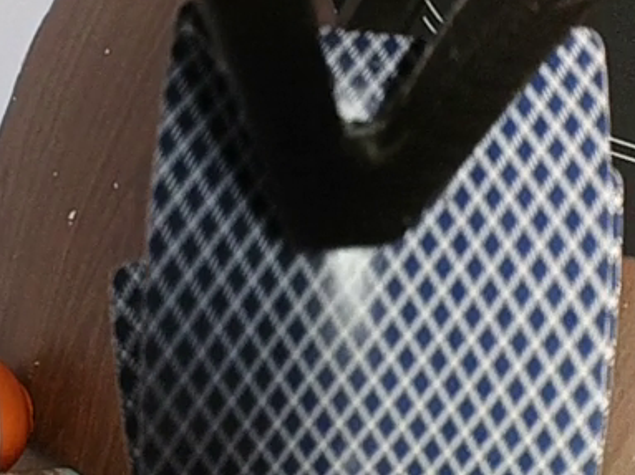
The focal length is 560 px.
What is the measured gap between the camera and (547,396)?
0.060 m

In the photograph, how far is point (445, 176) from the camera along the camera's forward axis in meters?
0.060

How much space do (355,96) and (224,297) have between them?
0.028m

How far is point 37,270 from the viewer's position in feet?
1.417

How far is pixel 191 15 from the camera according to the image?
0.210ft

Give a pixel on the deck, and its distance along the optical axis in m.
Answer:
(445, 394), 0.061 m

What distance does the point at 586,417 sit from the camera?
0.059 meters

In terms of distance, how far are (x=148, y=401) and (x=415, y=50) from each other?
0.054 meters

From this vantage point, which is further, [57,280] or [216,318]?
[57,280]

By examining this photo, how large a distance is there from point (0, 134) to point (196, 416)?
1.779ft

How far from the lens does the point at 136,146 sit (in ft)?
1.282

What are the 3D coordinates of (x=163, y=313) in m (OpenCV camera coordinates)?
(-0.018, 0.009, 0.063)

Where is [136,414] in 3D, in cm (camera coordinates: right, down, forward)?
(-2.2, 2.2, 6.4)

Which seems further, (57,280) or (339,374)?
(57,280)

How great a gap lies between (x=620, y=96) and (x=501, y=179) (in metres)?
0.228

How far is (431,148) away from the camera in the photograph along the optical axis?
0.194 ft

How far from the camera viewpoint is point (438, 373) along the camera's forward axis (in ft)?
0.201
